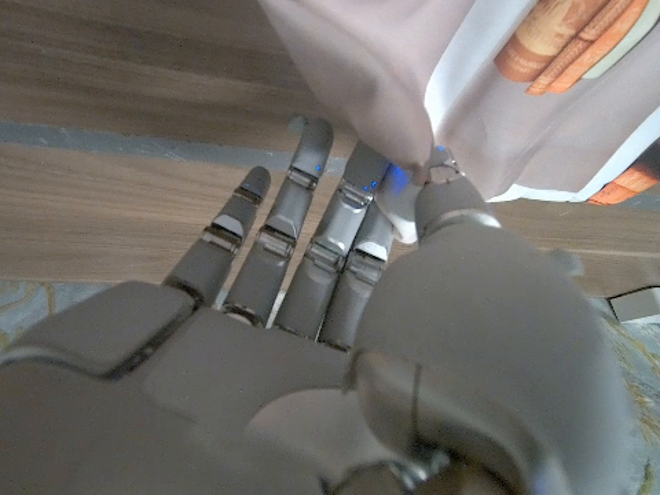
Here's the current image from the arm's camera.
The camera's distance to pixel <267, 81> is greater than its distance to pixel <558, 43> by 0.030 m.
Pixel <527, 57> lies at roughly 0.140 m from the camera.
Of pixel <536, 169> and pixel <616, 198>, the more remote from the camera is pixel <616, 198>.
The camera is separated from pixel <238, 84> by 0.165 m.
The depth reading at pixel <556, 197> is 0.235 m.
